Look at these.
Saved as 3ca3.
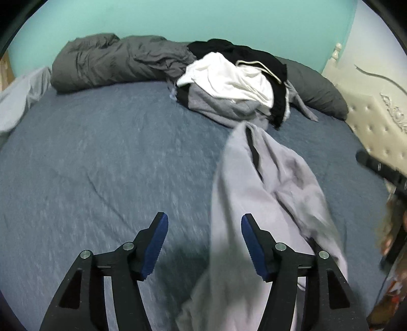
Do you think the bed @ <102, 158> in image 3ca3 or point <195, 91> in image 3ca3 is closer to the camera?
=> The bed @ <102, 158> in image 3ca3.
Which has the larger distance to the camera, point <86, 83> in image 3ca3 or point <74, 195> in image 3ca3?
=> Point <86, 83> in image 3ca3.
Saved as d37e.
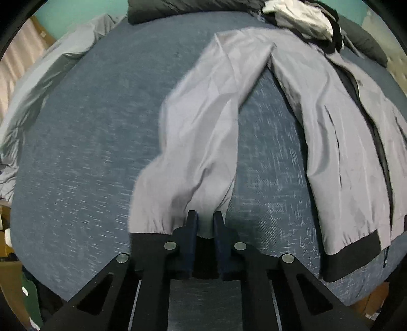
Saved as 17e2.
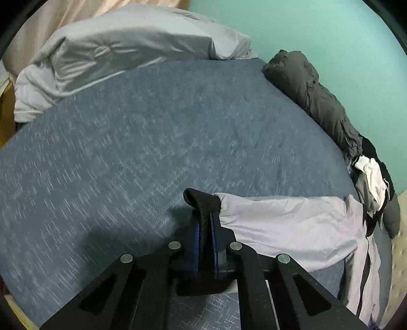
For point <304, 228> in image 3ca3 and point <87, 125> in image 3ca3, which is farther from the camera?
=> Point <87, 125> in image 3ca3.
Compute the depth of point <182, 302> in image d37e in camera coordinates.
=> 12.9 cm.
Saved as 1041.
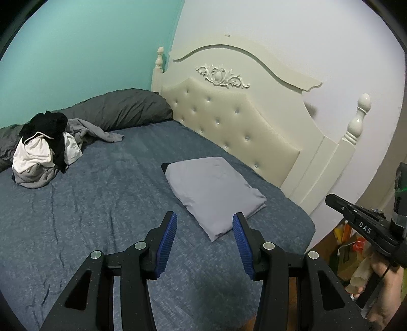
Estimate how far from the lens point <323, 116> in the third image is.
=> 56.4 cm.
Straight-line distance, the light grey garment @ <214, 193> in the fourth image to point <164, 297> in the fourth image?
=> 35.3 cm.
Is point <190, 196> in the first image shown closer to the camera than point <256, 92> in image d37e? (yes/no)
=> No.
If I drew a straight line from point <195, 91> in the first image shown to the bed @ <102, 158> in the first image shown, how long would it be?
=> 31.8 cm.
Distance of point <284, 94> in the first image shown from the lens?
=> 46.8 cm.
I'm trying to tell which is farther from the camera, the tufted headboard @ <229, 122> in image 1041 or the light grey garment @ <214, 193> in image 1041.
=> The tufted headboard.
